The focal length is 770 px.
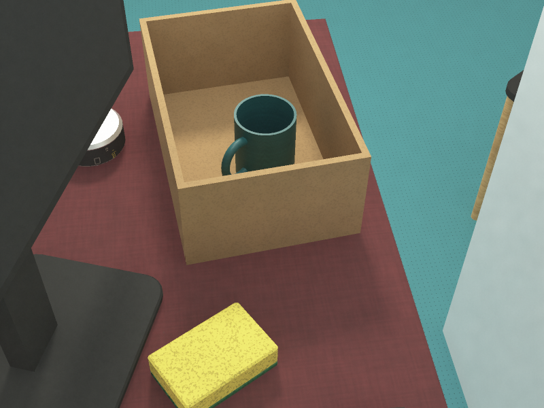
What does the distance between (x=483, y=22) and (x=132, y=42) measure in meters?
1.990

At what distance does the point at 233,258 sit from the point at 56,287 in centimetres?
19.1

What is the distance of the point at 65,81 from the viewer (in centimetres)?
67.2

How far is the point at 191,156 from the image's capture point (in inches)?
37.50

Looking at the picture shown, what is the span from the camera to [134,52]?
1101 millimetres

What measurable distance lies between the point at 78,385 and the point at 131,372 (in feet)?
0.166

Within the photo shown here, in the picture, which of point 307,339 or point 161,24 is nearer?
point 307,339

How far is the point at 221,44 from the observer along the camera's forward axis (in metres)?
0.998

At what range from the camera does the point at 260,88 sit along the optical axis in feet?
3.429

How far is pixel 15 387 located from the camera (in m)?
0.726

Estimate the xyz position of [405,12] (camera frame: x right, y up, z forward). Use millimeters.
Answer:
(493, 707, 2836)

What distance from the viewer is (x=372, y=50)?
105.28 inches

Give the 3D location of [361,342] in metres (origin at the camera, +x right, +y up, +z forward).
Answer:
(0.090, -0.140, 0.776)

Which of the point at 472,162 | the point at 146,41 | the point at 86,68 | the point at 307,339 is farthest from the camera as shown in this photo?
the point at 472,162

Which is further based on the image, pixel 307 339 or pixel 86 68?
pixel 307 339

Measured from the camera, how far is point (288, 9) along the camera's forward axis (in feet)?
3.229

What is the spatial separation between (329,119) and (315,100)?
5.6cm
